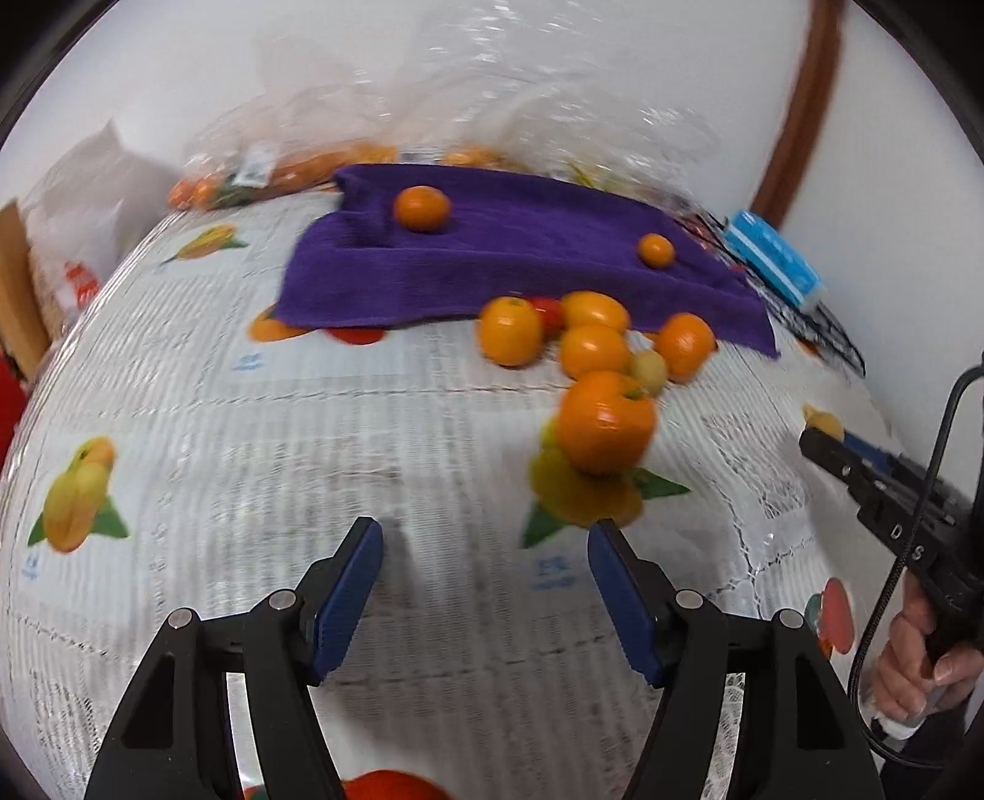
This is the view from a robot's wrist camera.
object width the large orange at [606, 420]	0.038 metres
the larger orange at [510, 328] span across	0.031 metres
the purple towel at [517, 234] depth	0.290 metres
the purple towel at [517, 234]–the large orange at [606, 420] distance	0.223 metres
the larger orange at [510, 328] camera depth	0.172 metres
